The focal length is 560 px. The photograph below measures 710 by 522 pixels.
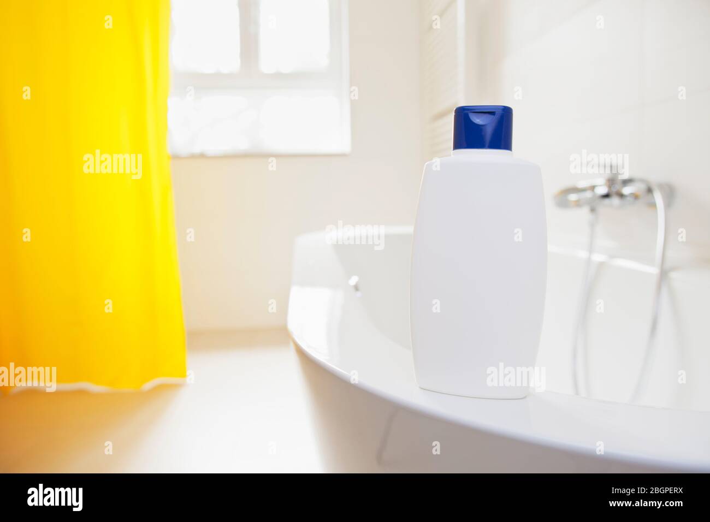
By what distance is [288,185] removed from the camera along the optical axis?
2910 mm

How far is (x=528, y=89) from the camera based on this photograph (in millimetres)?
1798

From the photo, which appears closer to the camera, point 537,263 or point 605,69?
point 537,263

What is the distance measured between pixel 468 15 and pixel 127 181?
1419 mm

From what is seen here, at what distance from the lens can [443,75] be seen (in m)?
2.51

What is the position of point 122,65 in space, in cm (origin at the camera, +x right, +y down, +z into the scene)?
(-78, -66, 188)

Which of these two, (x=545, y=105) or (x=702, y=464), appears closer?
(x=702, y=464)

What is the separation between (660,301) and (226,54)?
2.51m

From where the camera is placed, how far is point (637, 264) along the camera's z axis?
1158mm

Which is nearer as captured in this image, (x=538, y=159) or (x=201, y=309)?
(x=538, y=159)

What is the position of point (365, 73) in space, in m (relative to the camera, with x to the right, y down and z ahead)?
(0.06, -0.97, 2.93)

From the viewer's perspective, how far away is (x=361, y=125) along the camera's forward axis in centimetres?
294

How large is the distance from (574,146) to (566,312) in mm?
509

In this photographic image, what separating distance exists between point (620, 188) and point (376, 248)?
0.73 meters

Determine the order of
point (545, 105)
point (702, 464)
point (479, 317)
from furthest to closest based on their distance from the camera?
point (545, 105) > point (479, 317) > point (702, 464)

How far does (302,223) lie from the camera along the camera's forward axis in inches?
115

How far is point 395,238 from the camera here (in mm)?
1778

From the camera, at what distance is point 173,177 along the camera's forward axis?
2.84m

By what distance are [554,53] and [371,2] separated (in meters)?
1.54

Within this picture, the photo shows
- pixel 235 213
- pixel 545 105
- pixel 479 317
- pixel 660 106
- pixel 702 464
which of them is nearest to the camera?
pixel 702 464

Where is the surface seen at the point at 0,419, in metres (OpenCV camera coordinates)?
(-1.14, 0.51, 1.81)

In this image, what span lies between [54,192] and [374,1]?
1859mm

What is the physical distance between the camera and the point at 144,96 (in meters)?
1.90
